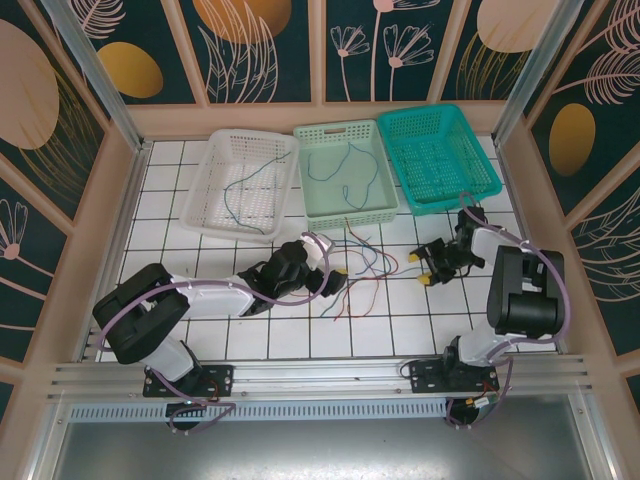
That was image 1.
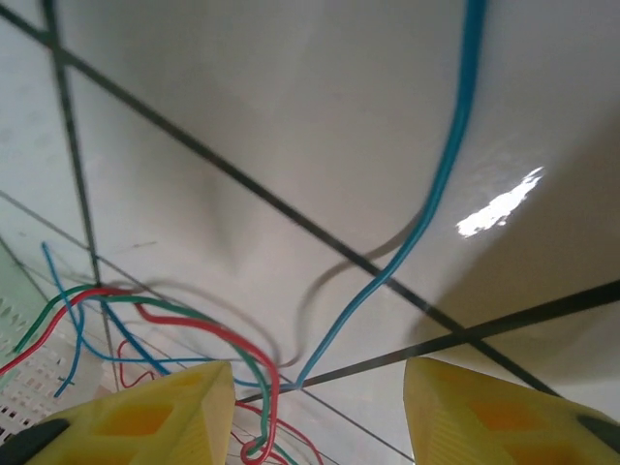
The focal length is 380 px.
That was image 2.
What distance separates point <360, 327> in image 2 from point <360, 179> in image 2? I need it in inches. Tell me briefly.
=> Estimated: 2.0 inches.
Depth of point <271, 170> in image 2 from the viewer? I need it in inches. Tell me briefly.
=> 2.8 inches from the camera.
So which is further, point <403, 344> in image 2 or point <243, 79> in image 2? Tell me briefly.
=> The more distant is point <403, 344> in image 2.
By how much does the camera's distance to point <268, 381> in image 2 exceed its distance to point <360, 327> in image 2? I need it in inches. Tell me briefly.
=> Around 2.7 inches deeper.
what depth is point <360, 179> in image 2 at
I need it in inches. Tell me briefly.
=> Approximately 2.5 inches.
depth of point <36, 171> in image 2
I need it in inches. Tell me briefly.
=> I'd say 4.7 inches.
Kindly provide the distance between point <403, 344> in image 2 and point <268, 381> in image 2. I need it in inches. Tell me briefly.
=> Looks like 3.6 inches.
